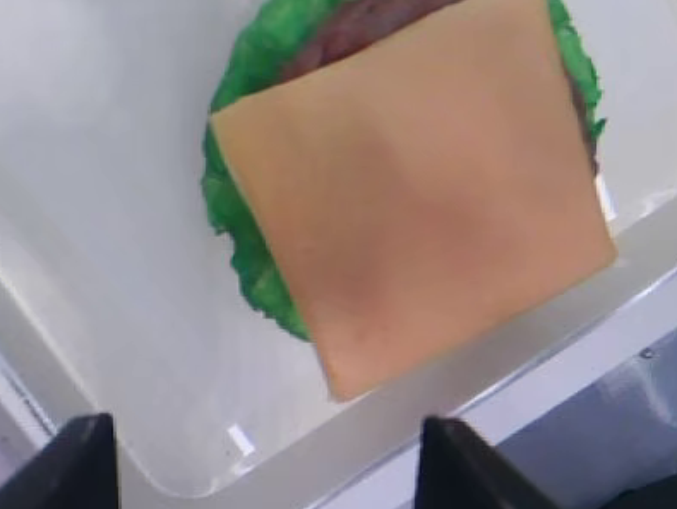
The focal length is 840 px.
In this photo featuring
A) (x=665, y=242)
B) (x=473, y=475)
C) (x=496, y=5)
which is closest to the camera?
(x=473, y=475)

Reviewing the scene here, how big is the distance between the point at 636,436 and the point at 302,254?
46.0 centimetres

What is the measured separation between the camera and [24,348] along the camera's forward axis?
237mm

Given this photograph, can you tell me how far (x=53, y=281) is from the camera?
240mm

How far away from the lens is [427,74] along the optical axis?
205 mm

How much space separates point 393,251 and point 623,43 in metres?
0.123

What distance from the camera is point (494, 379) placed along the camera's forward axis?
27.2cm

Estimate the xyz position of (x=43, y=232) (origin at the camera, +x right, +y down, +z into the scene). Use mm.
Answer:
(-85, -6, 235)

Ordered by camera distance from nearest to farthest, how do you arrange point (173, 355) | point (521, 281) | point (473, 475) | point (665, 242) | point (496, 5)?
point (473, 475)
point (496, 5)
point (521, 281)
point (173, 355)
point (665, 242)

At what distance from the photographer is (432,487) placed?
0.112 m

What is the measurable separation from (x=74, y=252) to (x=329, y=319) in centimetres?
8.0

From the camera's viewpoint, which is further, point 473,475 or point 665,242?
point 665,242

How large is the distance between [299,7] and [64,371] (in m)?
0.125

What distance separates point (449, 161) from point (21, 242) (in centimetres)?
12.2

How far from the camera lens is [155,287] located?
0.250m

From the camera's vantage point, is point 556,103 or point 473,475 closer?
point 473,475

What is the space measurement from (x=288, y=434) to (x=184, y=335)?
0.051 m

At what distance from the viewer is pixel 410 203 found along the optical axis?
21.2 cm

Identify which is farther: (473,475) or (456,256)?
(456,256)

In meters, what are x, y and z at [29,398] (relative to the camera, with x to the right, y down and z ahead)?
(-0.090, 0.042, 0.239)

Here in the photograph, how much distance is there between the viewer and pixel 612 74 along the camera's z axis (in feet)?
0.931

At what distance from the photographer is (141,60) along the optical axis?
0.233 meters

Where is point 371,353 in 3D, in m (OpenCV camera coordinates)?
(0.009, 0.026, 0.223)
